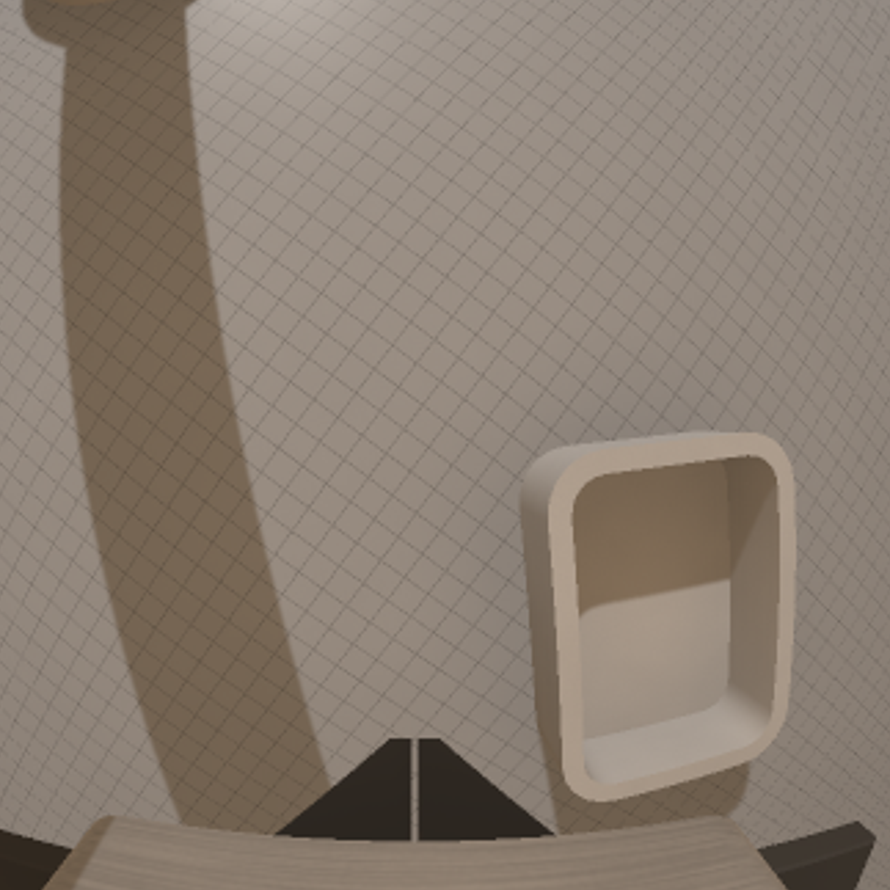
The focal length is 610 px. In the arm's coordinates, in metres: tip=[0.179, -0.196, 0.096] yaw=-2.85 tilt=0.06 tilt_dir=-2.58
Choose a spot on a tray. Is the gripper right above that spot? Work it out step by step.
Tray: pixel (659, 604)
Going straight down, the gripper lands at: (402, 653)
Offset right in the image ≈ 0.080 m
Offset up in the image ≈ 0.013 m
Image right, in the arm's axes = (cos(yaw), sin(yaw)) = (cos(-2.85), sin(-2.85)) = (-0.958, -0.287)
Image up, in the arm's axes = (-sin(yaw), cos(yaw)) = (0.287, -0.958)
Move = offset right × image right + offset up × image up = 0.080 × (-0.958, -0.287) + 0.013 × (0.287, -0.958) = (-0.073, -0.035) m
Goal = tip + move = (0.179, -0.196) + (-0.073, -0.035) = (0.106, -0.231) m
Length of the move = √((-0.073)² + (-0.035)²) = 0.081 m
Lined up (within 0.02 m)? 0.081 ≥ 0.02, so no
